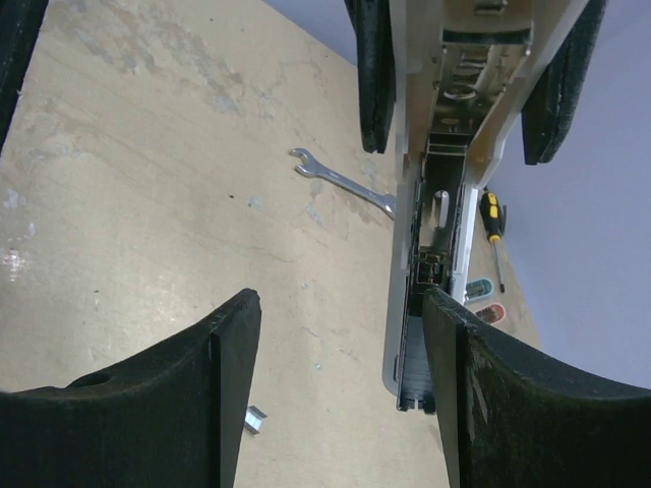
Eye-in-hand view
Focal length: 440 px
Is distance camera to the spot at pixel <69, 135> smaller than 0.4 metres? Answer yes or no. Answer: yes
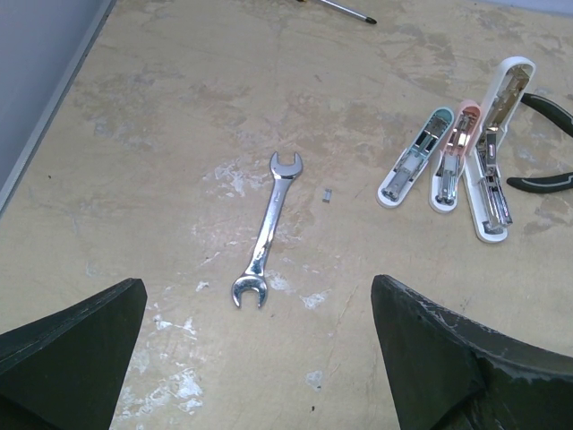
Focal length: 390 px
Is distance camera to the spot at pixel <46, 112> smaller than 0.3 metres? Answer yes or no. Answer: no
